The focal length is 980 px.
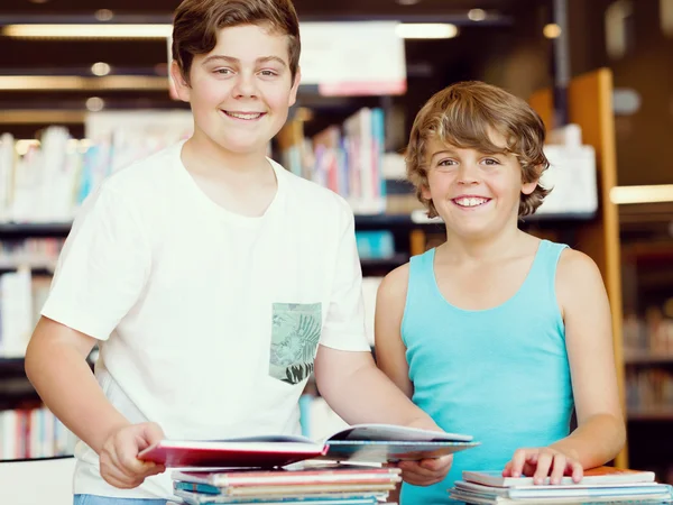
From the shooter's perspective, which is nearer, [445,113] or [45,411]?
[445,113]

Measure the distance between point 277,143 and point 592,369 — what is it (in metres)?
2.59

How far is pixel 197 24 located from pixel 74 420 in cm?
58

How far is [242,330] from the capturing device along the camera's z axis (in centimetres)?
137

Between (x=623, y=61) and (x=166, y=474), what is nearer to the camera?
(x=166, y=474)

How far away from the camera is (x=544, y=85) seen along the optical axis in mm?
6480

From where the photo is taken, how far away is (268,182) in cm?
149

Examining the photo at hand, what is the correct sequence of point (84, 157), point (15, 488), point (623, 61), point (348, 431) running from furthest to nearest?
point (623, 61)
point (84, 157)
point (15, 488)
point (348, 431)

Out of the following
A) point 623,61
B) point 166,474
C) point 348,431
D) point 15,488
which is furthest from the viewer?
point 623,61

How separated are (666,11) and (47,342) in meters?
5.35

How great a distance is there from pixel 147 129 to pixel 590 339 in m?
2.88

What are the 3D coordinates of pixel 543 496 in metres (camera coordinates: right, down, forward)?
(0.24, 0.28, 1.12)

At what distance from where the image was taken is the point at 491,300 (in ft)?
5.23

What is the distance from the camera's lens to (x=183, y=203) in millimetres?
1391

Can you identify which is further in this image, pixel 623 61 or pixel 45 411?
pixel 623 61

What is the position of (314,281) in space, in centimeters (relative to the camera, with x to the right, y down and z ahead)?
(-3, 4, 146)

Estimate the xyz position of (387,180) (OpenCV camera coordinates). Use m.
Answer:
(0.19, -0.27, 3.59)

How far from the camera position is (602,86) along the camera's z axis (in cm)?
366

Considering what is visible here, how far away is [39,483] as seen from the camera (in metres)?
1.61

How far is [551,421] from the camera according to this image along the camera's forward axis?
4.97ft

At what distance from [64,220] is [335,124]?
82.9 inches

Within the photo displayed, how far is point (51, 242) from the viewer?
3693mm

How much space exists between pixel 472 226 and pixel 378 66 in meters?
2.49
